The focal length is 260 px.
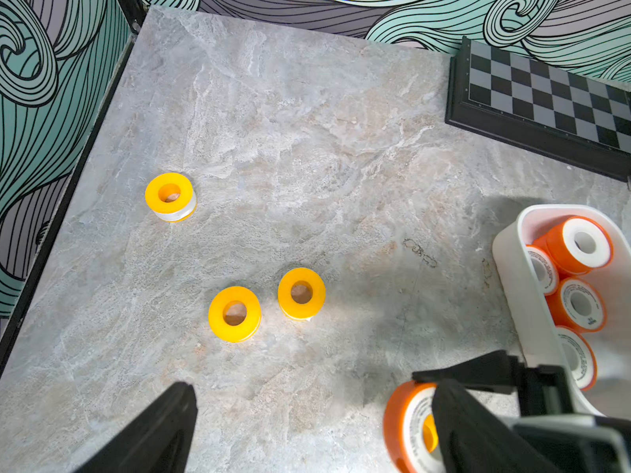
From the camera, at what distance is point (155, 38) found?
49.3cm

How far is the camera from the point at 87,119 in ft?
1.389

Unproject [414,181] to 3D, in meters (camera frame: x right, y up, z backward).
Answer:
(0.162, 0.083, -0.437)

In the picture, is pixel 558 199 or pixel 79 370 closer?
pixel 79 370

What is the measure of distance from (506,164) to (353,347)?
0.408m

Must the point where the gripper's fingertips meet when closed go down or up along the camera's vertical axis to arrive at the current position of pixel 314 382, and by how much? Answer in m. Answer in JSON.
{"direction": "down", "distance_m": 0.111}

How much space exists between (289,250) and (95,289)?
245 millimetres

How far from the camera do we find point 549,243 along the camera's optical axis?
0.385 metres

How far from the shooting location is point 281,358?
12.57 inches

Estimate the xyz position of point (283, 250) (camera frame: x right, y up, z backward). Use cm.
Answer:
(-4.5, -2.0, -37.0)

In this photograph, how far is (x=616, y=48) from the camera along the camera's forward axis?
0.547 m

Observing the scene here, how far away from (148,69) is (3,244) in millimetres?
331

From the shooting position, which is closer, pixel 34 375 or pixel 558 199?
pixel 34 375

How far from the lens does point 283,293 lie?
0.325m

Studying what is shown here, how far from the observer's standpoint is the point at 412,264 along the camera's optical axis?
380mm

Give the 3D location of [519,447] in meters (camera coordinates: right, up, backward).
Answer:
(0.049, -0.047, -0.062)

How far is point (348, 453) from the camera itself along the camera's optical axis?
0.949 feet

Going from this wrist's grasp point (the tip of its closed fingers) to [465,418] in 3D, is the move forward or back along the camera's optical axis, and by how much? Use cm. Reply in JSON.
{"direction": "back", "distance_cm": 2.0}

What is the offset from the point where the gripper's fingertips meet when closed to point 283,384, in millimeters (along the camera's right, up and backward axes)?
(-38, -111, -215)

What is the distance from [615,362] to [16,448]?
71.7cm

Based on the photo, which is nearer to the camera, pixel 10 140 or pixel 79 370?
pixel 79 370

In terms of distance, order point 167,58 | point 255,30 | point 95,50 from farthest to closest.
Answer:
point 255,30 > point 167,58 > point 95,50

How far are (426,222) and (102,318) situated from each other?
1.483 feet

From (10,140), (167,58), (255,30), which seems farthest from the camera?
(255,30)

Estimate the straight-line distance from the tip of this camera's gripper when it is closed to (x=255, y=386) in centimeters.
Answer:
24.9

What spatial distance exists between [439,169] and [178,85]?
47.1cm

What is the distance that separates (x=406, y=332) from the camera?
344mm
